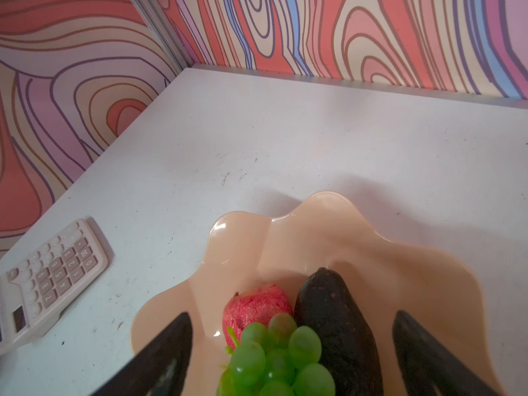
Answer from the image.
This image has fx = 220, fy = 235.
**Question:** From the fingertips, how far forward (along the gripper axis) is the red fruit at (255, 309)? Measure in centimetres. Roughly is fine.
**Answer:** Roughly 5 centimetres.

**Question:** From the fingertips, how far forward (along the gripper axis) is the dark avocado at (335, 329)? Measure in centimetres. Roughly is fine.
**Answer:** Roughly 3 centimetres.

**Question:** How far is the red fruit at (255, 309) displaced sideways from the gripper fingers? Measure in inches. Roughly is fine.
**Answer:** From here, 1 inch left.

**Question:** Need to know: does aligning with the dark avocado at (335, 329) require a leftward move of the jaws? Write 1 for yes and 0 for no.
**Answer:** 0

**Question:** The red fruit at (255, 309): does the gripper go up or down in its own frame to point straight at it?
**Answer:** It's down.

